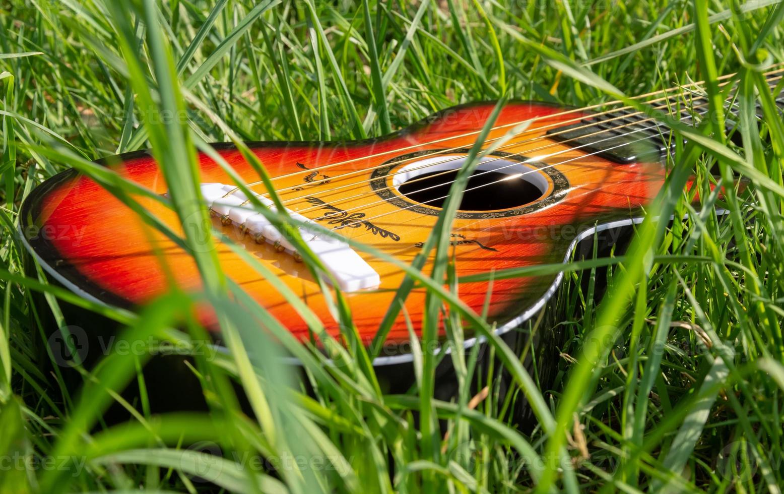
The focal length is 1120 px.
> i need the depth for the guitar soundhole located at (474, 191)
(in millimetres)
509
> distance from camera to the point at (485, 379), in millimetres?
373
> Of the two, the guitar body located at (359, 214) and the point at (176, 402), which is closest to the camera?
point at (176, 402)
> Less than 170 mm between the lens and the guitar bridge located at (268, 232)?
no
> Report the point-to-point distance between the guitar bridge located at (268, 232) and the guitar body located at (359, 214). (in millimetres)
44
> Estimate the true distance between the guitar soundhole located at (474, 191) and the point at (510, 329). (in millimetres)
146
